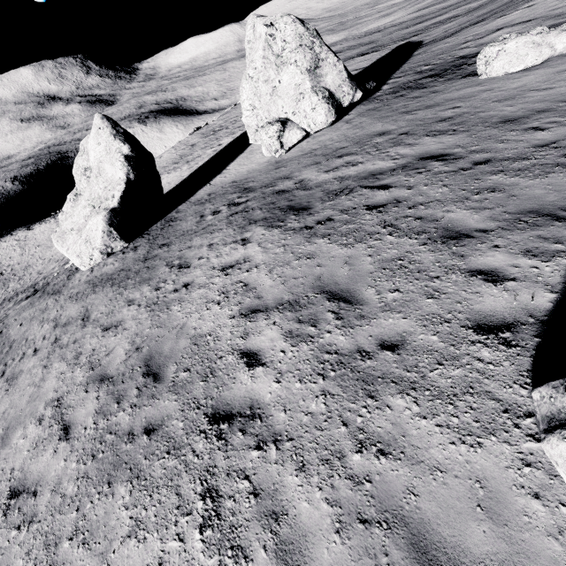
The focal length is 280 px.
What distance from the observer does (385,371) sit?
3.93 meters

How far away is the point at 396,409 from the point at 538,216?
4.50 metres

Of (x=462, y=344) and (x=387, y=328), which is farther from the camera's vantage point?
(x=387, y=328)

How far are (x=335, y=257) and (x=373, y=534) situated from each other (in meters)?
4.52

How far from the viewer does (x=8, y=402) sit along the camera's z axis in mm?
7867

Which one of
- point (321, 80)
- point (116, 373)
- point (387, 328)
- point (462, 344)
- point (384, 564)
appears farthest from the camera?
point (321, 80)

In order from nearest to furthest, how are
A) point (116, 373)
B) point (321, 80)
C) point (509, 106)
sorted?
point (116, 373) → point (509, 106) → point (321, 80)

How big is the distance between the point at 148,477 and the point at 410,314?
4619mm

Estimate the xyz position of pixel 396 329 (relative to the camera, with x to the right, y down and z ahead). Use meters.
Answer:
(1.75, 0.72, 4.36)

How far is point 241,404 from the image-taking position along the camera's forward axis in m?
4.41

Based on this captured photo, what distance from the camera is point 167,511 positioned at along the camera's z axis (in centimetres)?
366

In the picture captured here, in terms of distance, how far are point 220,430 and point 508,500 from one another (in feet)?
11.2

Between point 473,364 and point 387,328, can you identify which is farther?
point 387,328

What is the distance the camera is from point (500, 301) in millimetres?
4129

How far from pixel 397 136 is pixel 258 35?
11.3 m

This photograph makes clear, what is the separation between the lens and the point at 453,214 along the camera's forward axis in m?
5.90

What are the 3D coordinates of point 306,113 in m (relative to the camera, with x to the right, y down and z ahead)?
(1.24, -8.93, 14.91)

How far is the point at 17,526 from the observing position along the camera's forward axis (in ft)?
14.5

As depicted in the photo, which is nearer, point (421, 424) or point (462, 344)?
point (421, 424)

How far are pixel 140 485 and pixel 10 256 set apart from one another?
5518cm

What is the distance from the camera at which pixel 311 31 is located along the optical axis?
47.8ft

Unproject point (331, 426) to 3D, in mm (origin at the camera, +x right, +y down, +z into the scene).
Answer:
(620, 1850, 3643)

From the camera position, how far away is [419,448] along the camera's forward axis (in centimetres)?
317
